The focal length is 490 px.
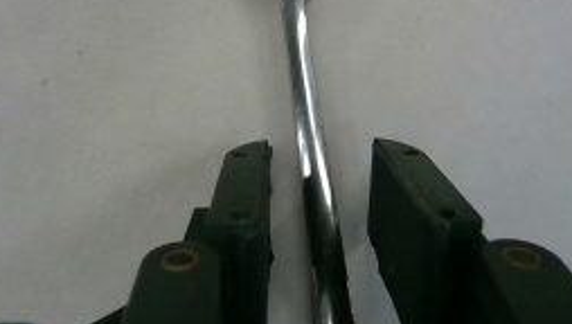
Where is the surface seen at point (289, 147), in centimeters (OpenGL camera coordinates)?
(0.1, 0.4, -11.5)

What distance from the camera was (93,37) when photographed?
11.3 cm

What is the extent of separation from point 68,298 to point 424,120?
91 millimetres

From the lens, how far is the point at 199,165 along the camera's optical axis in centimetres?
11.2

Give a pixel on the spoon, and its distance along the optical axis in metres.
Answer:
(305, 136), 0.104 metres

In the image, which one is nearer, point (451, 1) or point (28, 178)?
point (28, 178)

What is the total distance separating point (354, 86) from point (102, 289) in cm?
7.4

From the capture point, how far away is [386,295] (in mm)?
114

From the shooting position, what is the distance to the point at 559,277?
6.4cm

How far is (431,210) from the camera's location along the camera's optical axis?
73mm

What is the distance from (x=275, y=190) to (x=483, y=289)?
5.6 cm

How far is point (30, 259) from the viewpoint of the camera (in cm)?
10.4

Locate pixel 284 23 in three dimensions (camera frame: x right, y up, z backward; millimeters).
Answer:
(0, 33, -116)

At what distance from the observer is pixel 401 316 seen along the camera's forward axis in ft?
0.271

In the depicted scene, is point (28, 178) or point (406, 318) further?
point (28, 178)

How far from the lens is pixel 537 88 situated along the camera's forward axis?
0.415ft

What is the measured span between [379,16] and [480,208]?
5.4cm

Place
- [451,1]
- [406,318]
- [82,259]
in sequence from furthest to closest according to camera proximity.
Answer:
[451,1], [82,259], [406,318]
